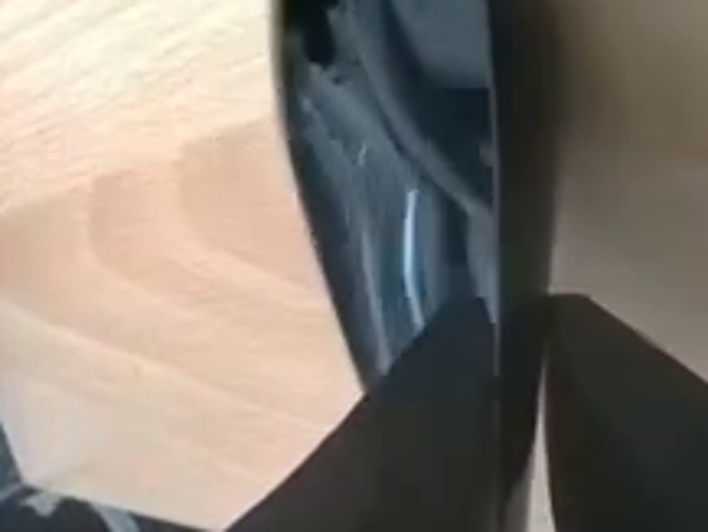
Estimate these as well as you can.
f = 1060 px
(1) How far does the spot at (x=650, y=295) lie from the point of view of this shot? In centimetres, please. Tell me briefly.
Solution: About 12.4 centimetres from the camera.
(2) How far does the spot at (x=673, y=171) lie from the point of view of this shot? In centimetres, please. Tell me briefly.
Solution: About 11.5 centimetres from the camera.
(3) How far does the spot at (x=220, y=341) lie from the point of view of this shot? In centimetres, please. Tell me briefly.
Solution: About 21.1 centimetres from the camera.
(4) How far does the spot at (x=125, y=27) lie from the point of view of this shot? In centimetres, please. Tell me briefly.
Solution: About 19.4 centimetres from the camera.
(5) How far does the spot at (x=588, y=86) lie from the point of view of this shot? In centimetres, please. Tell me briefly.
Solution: About 11.8 centimetres from the camera.
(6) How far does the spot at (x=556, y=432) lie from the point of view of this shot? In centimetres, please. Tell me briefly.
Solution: About 9.8 centimetres from the camera.
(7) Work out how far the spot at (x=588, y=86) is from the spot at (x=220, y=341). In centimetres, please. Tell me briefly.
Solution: 11.2 centimetres or so.
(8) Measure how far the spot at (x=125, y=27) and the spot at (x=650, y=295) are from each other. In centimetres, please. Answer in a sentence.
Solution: They're about 11.5 centimetres apart.
